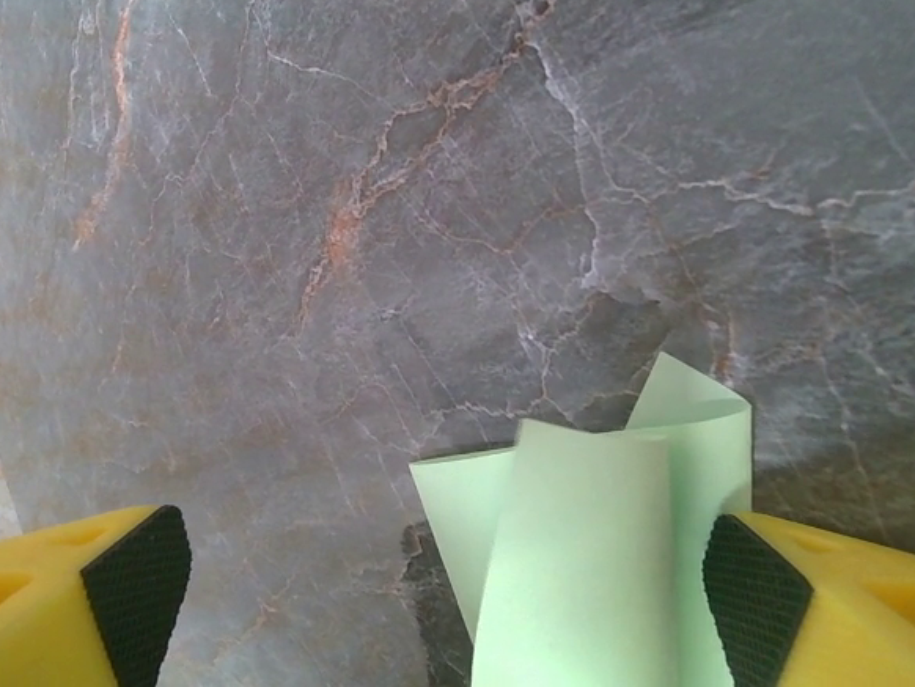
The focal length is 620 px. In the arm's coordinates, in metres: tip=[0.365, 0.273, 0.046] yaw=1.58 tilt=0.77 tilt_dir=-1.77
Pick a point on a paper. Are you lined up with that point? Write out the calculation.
Paper: at (573, 533)
Spot straight below the gripper: (496, 501)
Offset right in the picture ≈ 0.014 m
Offset up in the picture ≈ 0.000 m
Picture right, in the arm's axes = (cos(yaw), sin(yaw)) = (cos(1.58), sin(1.58)) = (-0.009, 1.000)
Picture up, in the arm's axes = (-sin(yaw), cos(yaw)) = (-1.000, -0.009)
Move = offset right × picture right + offset up × picture up = 0.014 × (-0.009, 1.000) + 0.000 × (-1.000, -0.009) = (0.000, 0.014) m
New position = tip + move = (0.365, 0.273) + (0.000, 0.014) = (0.365, 0.287) m
Distance to move = √(0.000² + 0.014²) = 0.014 m
Lined up (within 0.02 m)? 0.014 < 0.02, so yes
